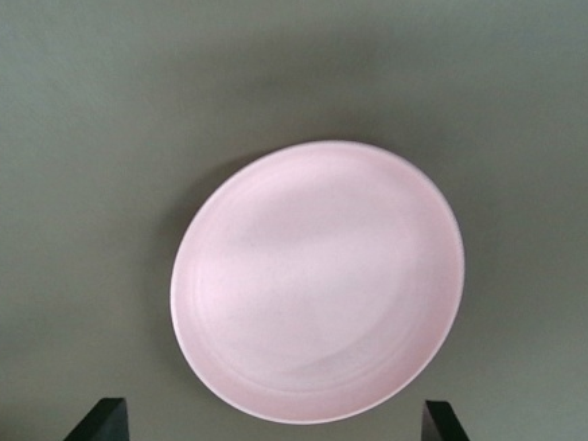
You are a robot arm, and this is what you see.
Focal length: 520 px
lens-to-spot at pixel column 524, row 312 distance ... 42.1 centimeters
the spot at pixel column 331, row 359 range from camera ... 38.2 centimeters
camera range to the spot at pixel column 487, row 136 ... 37.2 centimeters
